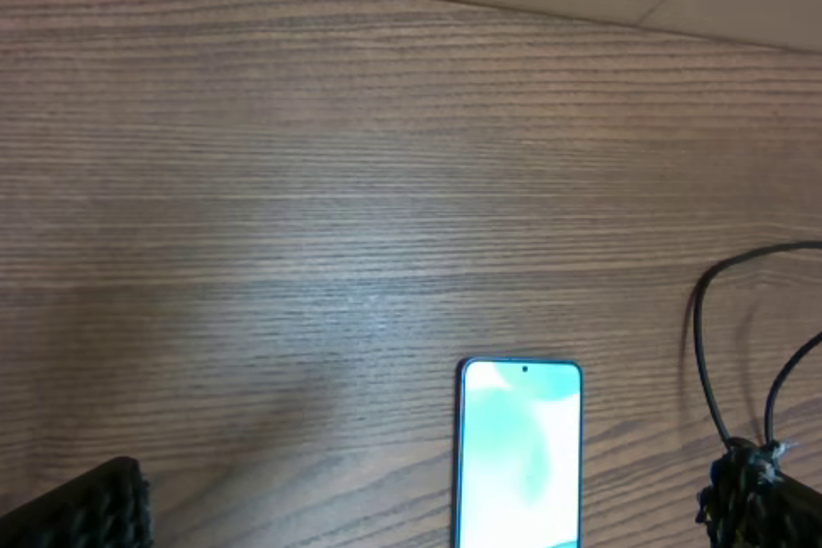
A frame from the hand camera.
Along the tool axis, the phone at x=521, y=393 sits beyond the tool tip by 18.2 centimeters.
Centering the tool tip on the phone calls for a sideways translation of 6.1 centimeters to the right.
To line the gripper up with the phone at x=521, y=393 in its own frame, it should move 6.1 centimeters to the right and 11.3 centimeters down.
